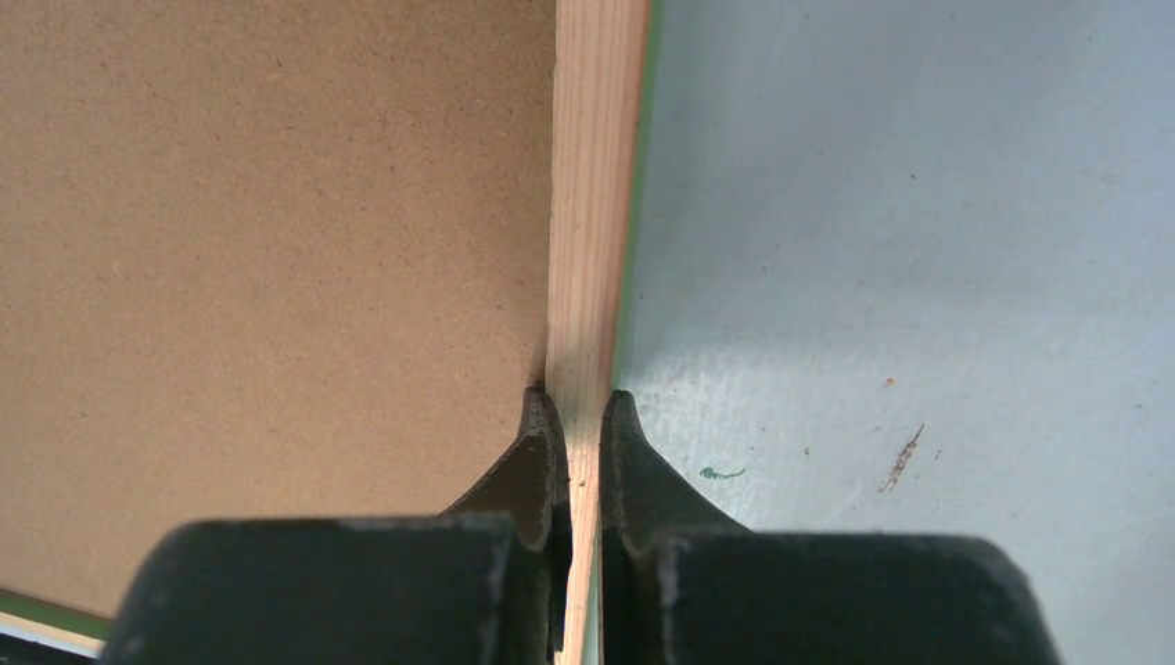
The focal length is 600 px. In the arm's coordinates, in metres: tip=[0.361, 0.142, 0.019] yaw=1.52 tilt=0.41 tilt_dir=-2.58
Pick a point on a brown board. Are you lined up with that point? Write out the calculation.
Brown board: at (276, 208)
Where the gripper would land: (592, 377)
Gap right in the picture: about -0.083 m
Gap up in the picture: about 0.040 m
Picture right, in the arm's axes = (cos(yaw), sin(yaw)) = (cos(1.52), sin(1.52)) = (0.051, 0.999)
Picture up, in the arm's axes = (-sin(yaw), cos(yaw)) = (-0.999, 0.051)
Move = gap right * picture right + gap up * picture up = -0.083 * (0.051, 0.999) + 0.040 * (-0.999, 0.051) = (-0.044, -0.081) m
Goal = tip + move = (0.361, 0.142) + (-0.044, -0.081) = (0.317, 0.061) m
Length of the move = sqrt((-0.044)^2 + (-0.081)^2) = 0.092 m
Lined up (within 0.02 m)? 0.092 >= 0.02, so no
